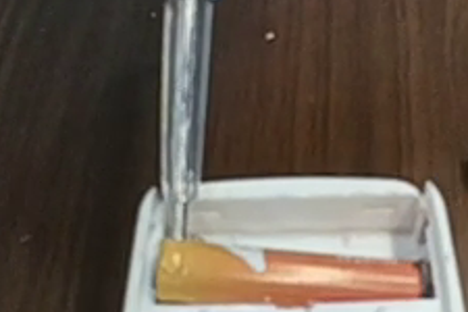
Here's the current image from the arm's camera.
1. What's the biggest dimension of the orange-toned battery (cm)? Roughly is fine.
About 4 cm
